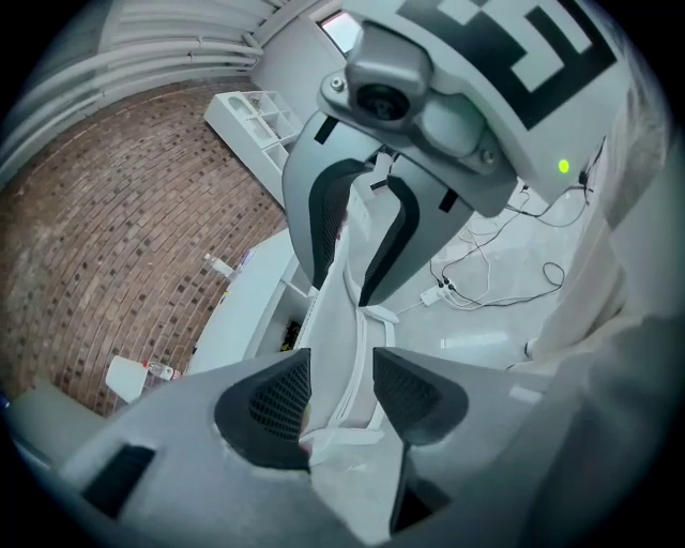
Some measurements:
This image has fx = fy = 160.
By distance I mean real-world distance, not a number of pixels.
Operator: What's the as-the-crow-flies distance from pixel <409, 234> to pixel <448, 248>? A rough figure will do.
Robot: 1261 mm
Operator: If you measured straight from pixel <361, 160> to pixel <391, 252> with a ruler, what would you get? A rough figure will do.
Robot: 63 mm
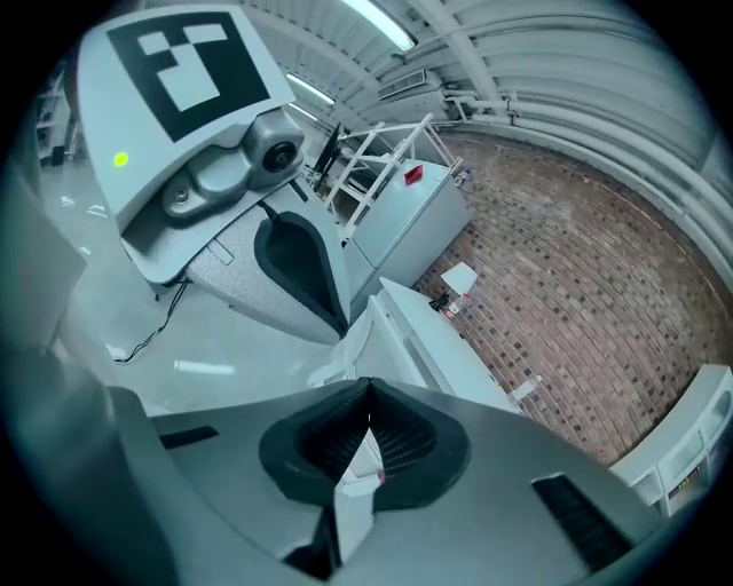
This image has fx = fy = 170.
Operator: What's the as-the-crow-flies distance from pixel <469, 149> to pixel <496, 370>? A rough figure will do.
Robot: 2263 mm
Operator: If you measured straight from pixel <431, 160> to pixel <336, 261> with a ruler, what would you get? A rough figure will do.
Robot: 2208 mm
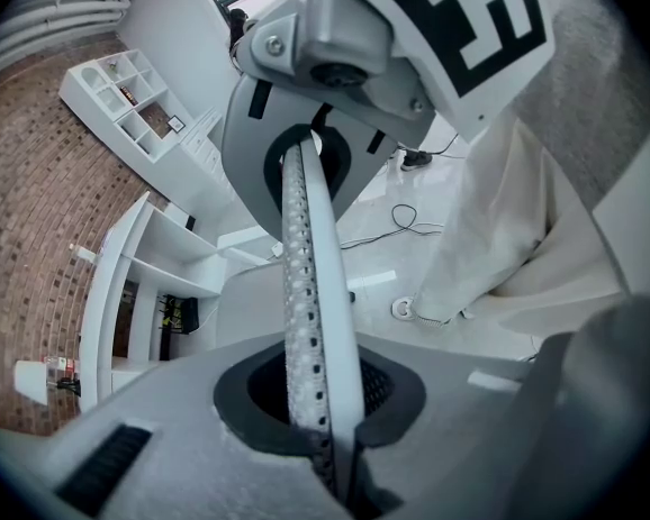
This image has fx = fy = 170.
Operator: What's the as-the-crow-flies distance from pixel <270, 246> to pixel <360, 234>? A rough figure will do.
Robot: 617 mm
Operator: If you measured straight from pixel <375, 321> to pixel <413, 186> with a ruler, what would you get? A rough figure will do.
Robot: 909 mm
